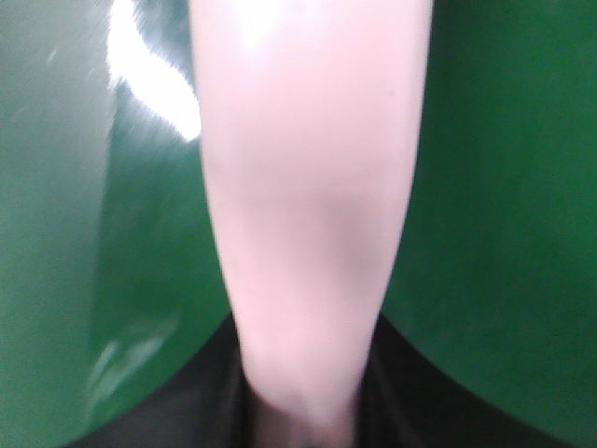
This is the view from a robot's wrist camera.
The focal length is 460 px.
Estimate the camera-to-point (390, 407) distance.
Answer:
68 millimetres
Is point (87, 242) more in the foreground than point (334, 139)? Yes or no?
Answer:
no
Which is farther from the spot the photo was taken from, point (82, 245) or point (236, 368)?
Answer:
point (82, 245)
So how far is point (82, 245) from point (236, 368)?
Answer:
159 millimetres
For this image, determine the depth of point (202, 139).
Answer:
85 millimetres
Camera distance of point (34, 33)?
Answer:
196 millimetres
